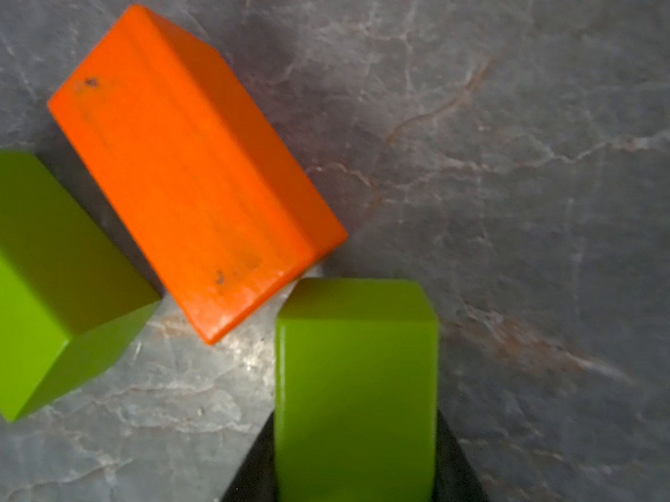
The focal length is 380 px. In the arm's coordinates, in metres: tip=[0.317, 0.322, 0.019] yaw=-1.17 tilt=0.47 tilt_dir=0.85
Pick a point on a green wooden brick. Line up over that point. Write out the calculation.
Green wooden brick: pixel (30, 294)
Going straight down, the gripper lands at: (349, 437)
Error right in the picture ≈ -0.066 m
Error up in the picture ≈ 0.036 m
Picture right, in the arm's axes = (cos(yaw), sin(yaw)) = (cos(-1.17), sin(-1.17)) = (0.390, -0.921)
Picture up, in the arm's axes = (-sin(yaw), cos(yaw)) = (0.921, 0.390)
Move = error right × picture right + error up × picture up = -0.066 × (0.390, -0.921) + 0.036 × (0.921, 0.390) = (0.007, 0.075) m
Target = tip + move = (0.317, 0.322) + (0.007, 0.075) = (0.324, 0.397) m
Distance to move = √(0.007² + 0.075²) = 0.075 m
Lined up before the move (within 0.02 m)? 0.075 ≥ 0.02, so no
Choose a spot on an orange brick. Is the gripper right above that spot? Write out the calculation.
Orange brick: pixel (227, 216)
Going straight down, the gripper lands at: (349, 437)
Error right in the picture ≈ -0.018 m
Error up in the picture ≈ 0.051 m
Picture right, in the arm's axes = (cos(yaw), sin(yaw)) = (cos(-1.17), sin(-1.17)) = (0.390, -0.921)
Picture up, in the arm's axes = (-sin(yaw), cos(yaw)) = (0.921, 0.390)
Move = error right × picture right + error up × picture up = -0.018 × (0.390, -0.921) + 0.051 × (0.921, 0.390) = (0.040, 0.036) m
Target = tip + move = (0.317, 0.322) + (0.040, 0.036) = (0.357, 0.358) m
Distance to move = √(0.040² + 0.036²) = 0.054 m
Lined up (within 0.02 m)? 0.054 ≥ 0.02, so no
